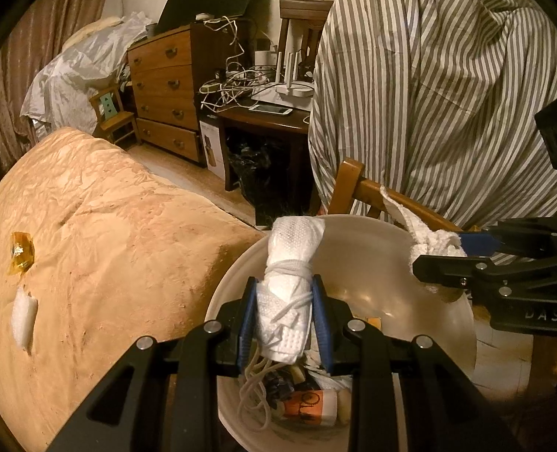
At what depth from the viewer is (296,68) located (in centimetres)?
83.2

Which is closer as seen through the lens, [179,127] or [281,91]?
[281,91]

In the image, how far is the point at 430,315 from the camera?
0.702 ft

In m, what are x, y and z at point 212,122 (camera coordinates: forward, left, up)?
(0.973, 0.318, 0.494)

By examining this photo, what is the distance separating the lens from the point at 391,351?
0.064 meters

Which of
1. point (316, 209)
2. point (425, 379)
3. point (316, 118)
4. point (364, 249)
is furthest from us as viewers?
point (316, 209)

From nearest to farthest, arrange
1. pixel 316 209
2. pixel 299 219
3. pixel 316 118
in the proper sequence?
pixel 299 219, pixel 316 118, pixel 316 209

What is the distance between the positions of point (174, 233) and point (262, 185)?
0.608m

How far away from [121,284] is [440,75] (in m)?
0.750

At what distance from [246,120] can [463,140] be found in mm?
729

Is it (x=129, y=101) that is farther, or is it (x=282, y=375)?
(x=129, y=101)

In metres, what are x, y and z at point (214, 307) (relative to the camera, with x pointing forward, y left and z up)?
(0.164, 0.050, -0.063)

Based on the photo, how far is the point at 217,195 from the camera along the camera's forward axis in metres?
1.124

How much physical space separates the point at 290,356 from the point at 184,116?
1.289m

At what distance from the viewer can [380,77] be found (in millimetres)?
436

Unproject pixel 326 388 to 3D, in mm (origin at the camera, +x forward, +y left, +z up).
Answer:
(264, -68, -236)

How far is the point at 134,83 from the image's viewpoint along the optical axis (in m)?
1.131

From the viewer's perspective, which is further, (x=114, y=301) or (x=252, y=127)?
(x=252, y=127)

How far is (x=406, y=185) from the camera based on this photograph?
1.910ft

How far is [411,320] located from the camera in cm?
24.3

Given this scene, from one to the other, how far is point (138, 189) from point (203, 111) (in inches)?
33.23

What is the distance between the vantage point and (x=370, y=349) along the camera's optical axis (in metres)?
0.063

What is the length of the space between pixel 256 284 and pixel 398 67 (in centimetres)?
60.0
